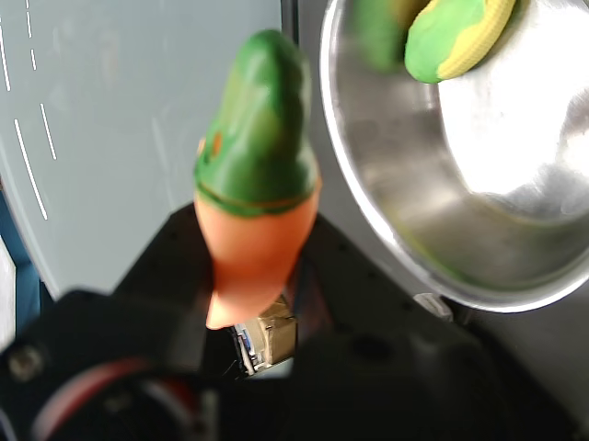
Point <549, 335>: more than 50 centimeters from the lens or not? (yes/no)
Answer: no
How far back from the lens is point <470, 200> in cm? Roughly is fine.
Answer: I'd estimate 27 centimeters.
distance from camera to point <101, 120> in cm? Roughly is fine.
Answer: About 38 centimeters.
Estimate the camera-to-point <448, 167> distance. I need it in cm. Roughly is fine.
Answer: About 28 centimeters.
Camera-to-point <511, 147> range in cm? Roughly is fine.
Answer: About 23 centimeters.
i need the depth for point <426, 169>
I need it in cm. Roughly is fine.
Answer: I'd estimate 28 centimeters.
